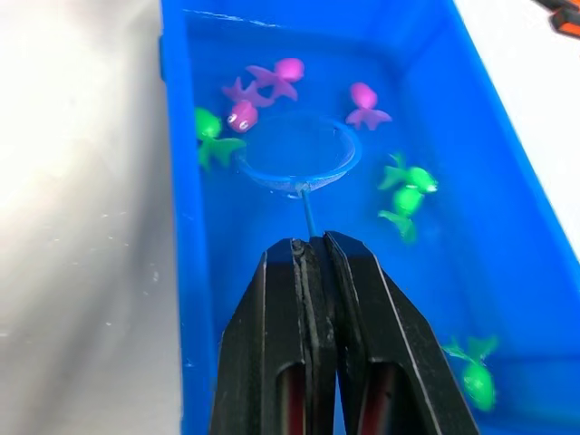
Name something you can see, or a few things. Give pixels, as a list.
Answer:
- net (301, 150)

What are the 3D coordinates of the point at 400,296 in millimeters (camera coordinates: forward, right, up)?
(67, 21, -15)

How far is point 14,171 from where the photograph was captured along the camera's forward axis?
179 mm

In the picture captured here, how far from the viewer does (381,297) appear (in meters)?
0.065

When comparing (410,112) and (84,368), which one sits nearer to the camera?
(84,368)

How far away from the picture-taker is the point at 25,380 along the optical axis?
0.148 meters

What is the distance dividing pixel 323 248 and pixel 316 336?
0.026m

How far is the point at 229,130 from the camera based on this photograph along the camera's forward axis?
0.210 meters

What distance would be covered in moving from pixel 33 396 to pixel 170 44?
0.530 ft

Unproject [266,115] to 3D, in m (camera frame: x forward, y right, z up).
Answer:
(0.220, -0.014, 0.062)

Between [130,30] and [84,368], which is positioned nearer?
[84,368]

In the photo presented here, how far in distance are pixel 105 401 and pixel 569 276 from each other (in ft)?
0.744

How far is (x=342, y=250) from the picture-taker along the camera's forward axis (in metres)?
0.076

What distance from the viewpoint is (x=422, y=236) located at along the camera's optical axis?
0.741 feet

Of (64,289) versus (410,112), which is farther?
(410,112)

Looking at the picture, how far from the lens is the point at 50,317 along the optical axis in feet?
0.524

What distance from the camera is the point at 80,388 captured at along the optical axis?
15.3cm

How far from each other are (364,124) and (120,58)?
16.4 centimetres
